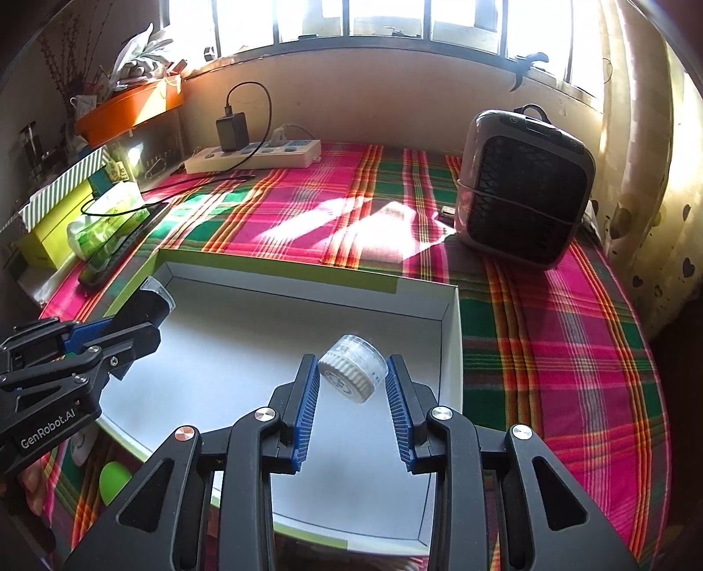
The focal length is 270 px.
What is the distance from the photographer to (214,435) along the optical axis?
67 mm

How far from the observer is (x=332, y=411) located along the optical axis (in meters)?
0.14

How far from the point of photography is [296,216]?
0.27m

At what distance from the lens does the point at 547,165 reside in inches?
5.70

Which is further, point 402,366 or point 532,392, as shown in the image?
point 532,392

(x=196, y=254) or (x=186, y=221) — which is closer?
(x=196, y=254)

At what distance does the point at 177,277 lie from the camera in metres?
0.21

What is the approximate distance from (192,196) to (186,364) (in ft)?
0.93

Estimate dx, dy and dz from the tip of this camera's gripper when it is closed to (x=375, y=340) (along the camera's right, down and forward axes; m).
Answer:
(0.015, -0.007, 0.042)

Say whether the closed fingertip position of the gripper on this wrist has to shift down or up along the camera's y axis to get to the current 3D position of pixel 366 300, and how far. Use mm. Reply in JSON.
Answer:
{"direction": "up", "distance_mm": 32}

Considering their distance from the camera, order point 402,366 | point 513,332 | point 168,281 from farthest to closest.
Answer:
point 168,281 → point 513,332 → point 402,366

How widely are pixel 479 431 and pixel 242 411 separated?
12.7 centimetres

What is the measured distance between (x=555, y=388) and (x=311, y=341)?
0.574 ft

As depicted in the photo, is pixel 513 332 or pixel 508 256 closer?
pixel 513 332

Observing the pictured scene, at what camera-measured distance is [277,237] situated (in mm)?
248

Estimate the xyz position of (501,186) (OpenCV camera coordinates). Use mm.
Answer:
(119, -85, 175)

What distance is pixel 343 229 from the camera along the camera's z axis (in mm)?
255

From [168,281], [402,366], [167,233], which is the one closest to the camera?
[402,366]

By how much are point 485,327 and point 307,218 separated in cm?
19.6

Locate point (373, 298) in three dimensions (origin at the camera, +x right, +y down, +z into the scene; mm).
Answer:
(16, 2, 177)

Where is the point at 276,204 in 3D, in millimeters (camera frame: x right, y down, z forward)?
(-84, -104, 292)

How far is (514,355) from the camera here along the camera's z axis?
0.16m

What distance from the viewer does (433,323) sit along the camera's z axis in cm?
17.8

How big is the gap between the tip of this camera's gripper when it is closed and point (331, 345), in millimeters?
42

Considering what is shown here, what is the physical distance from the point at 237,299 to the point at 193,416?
9.4 cm

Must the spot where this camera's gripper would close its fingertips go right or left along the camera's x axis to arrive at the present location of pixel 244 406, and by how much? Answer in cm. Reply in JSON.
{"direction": "left", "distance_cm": 6.2}

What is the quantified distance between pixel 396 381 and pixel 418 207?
0.24 metres
